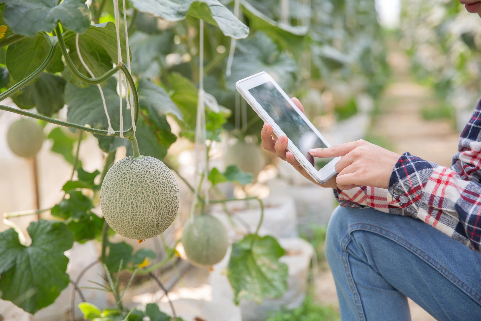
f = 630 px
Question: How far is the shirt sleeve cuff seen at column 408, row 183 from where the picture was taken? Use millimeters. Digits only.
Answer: 928

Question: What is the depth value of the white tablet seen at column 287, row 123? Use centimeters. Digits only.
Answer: 108.7

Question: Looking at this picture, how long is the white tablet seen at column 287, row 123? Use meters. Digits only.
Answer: 0.222

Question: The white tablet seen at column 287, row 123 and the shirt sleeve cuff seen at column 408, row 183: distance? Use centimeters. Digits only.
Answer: 24.8

